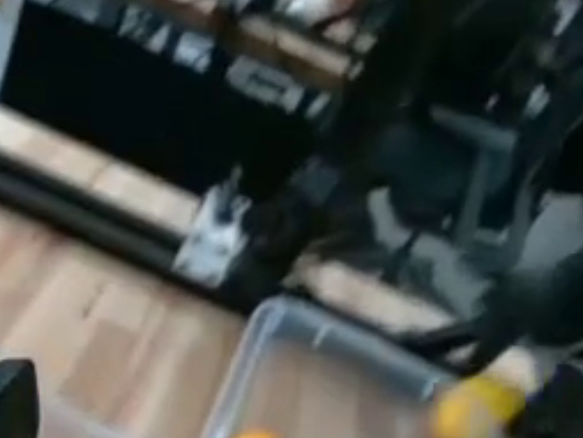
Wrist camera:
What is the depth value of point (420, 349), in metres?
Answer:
0.754 m
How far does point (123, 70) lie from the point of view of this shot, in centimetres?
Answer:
169.7 cm
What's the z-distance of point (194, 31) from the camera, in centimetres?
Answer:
172.9 cm
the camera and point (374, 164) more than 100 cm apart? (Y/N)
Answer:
N
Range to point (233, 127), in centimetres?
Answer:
171.1 cm
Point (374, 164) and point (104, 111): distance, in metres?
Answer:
1.197 m
